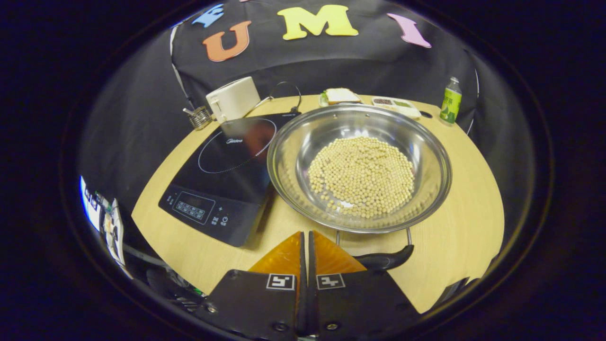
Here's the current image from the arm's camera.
What distance is there between the white toaster at [233, 98] and the small metal coil at [201, 117]? Answer: 23.6 cm
So how far away from us is the sandwich plate at [338, 96] in this picture? Answer: 45.2 cm
Please determine whether the small tray at [395, 104] is closer to the camera than the black induction cooktop at [222, 170]. Return a boolean. Answer: False
Kindly provide the distance between the small tray at [395, 104] and point [315, 74]. Answer: 41.0 cm
How much further from the lens than the white toaster at [233, 98] is the small metal coil at [201, 117]? Answer: 9.8 cm
Camera-to-point [378, 148] range? Answer: 27.1 cm
How far away from the viewer does the wide steel pot at [428, 156] sit? Answer: 20.3 cm
Could you estimate how far point [260, 237] is from the camera? Answer: 21.0 cm
